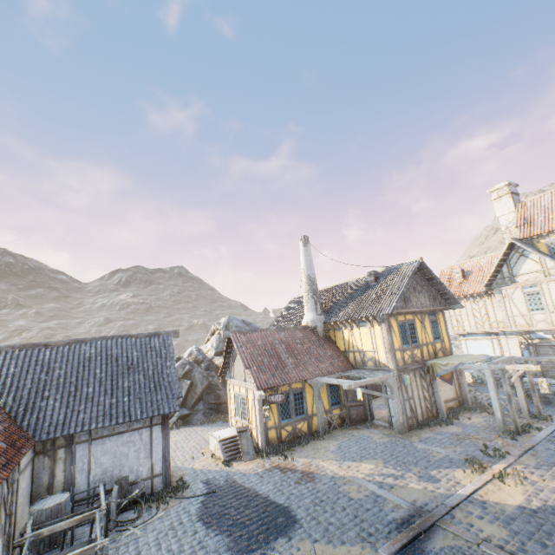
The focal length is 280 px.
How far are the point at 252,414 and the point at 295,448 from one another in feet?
8.41

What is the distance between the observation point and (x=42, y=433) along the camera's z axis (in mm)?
8695

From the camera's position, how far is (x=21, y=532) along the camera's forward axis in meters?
7.27

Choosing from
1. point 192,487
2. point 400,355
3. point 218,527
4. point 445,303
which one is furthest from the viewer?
point 445,303

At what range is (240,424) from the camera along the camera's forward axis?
1514 centimetres

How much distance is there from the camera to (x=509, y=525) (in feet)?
23.4

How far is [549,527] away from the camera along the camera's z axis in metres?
6.92

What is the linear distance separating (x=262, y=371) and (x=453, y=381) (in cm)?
1171

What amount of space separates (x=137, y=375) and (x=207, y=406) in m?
10.6

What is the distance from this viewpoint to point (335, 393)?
15906 mm

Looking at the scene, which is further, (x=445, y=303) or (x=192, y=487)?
(x=445, y=303)

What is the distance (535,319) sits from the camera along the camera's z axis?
1762cm

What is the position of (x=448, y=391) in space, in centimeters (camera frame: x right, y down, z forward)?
(1005, 669, 1628)

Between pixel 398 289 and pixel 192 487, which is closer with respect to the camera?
pixel 192 487

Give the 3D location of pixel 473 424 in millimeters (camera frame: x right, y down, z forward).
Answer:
(9854, 7374, 13922)

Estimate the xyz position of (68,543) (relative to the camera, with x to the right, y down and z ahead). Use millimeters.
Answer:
(-6079, 7715, 8055)

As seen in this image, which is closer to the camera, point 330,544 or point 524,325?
point 330,544

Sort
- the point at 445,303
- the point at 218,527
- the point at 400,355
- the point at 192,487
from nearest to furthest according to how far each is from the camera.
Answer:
the point at 218,527, the point at 192,487, the point at 400,355, the point at 445,303

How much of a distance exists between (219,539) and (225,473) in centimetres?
399

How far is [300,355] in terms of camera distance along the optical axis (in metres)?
16.2

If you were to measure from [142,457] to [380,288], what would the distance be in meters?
14.2

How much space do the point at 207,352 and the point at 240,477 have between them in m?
12.5

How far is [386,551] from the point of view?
21.9ft
